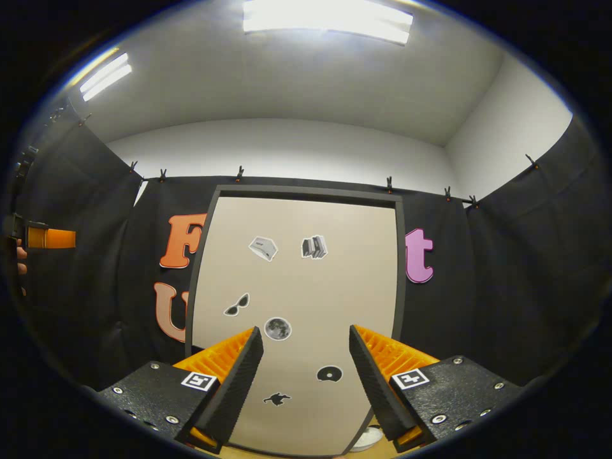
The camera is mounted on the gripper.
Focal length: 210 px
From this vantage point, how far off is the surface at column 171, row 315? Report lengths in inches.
Approx. 24.6 inches.

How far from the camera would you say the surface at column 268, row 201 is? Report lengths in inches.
Approx. 16.5 inches.

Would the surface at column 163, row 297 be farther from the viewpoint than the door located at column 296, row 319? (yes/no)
Yes.

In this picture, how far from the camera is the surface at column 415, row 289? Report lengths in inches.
Approx. 30.7 inches.

